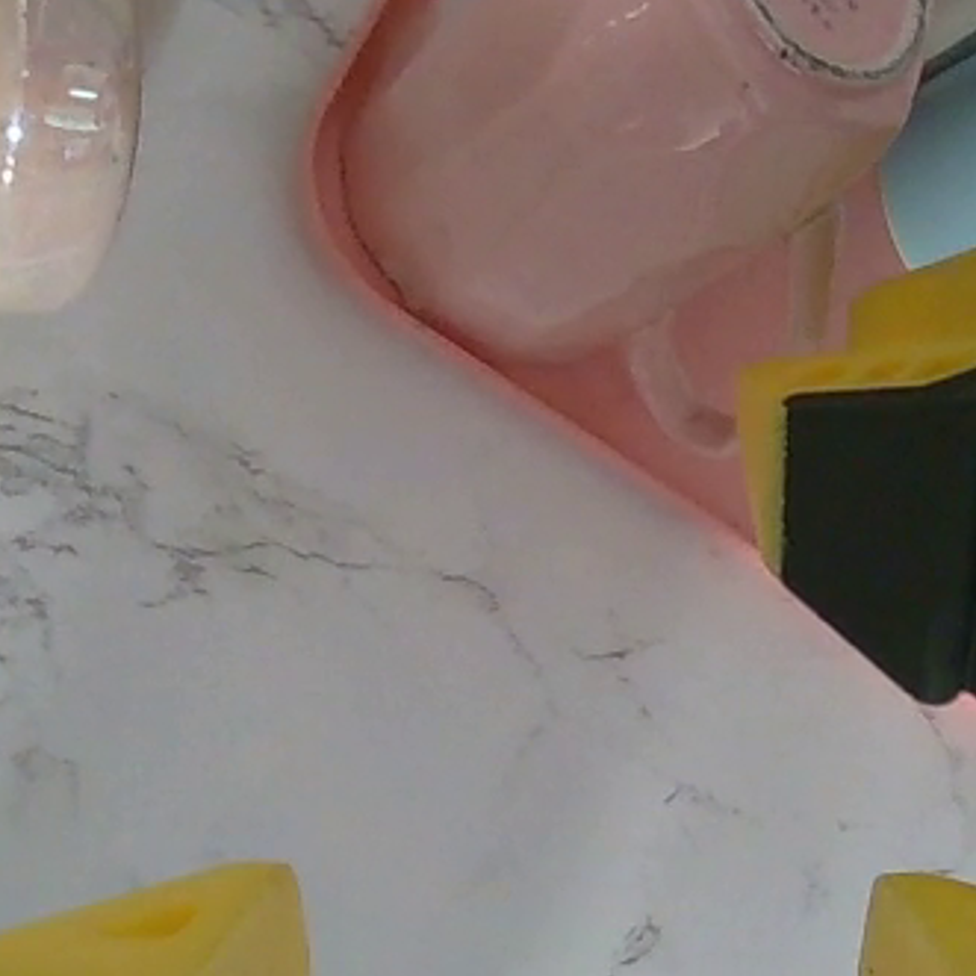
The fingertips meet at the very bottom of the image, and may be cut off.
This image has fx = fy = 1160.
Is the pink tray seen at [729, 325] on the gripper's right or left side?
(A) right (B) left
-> A
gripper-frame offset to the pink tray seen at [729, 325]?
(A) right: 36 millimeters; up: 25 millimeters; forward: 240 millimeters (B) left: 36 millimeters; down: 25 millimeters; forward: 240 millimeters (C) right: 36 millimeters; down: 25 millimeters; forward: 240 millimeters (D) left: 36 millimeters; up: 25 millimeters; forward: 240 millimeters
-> C
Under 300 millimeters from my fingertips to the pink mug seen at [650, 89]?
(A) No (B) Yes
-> B
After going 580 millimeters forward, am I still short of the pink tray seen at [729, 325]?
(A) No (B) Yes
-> A
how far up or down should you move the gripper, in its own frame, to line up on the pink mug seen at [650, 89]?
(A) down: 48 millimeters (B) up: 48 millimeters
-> B
